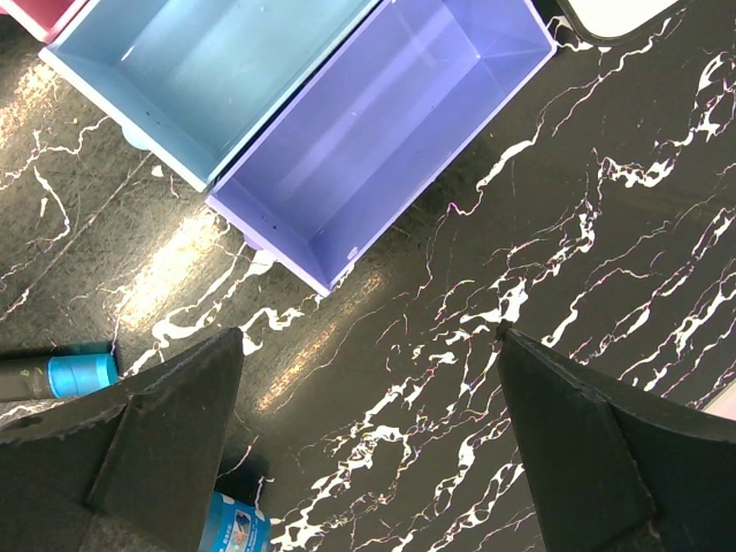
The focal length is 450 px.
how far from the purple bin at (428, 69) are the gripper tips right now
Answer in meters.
0.191 meters.
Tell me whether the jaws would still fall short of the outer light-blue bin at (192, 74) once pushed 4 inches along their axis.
Yes.
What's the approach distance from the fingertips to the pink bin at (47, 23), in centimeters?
9.9 centimeters.
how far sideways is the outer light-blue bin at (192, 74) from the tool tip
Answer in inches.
3.7 inches left.
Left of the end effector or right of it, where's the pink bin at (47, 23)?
Left.
